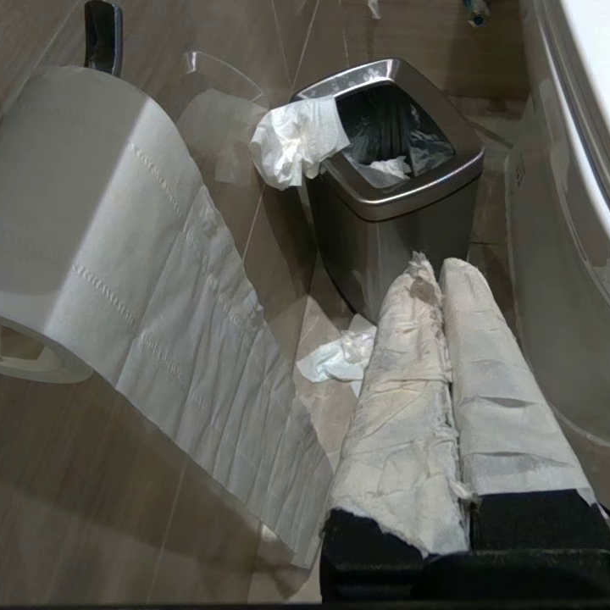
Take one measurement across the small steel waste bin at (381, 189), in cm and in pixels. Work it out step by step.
True span ≈ 21.8 cm
Opposite edges: (310, 205), (481, 169)
Span in the image = √((481 − 310)² + (205 − 169)²) = 175 px
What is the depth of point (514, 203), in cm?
92.4
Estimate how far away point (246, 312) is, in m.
0.309
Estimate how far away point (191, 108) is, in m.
0.433
